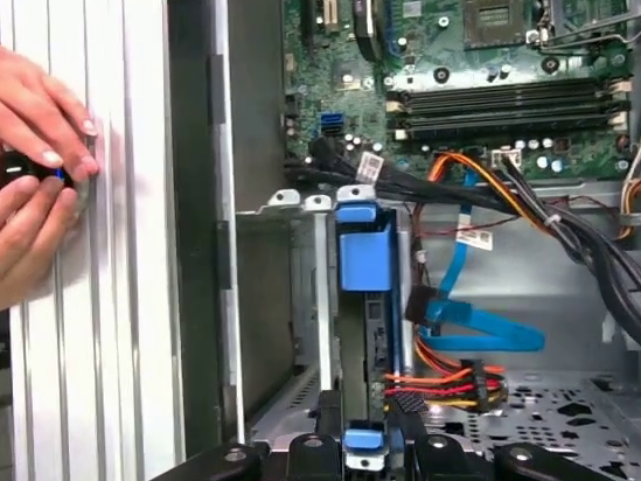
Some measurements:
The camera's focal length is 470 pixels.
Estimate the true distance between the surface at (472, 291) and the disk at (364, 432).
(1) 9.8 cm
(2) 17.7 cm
2
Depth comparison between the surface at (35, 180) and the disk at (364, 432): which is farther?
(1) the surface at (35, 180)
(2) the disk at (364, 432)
1
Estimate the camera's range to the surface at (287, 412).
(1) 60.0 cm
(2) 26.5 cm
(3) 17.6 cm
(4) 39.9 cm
2
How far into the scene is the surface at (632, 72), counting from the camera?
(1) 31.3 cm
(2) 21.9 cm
1
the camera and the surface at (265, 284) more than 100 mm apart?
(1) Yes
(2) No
1
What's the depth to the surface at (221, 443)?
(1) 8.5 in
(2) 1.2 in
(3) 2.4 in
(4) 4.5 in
1
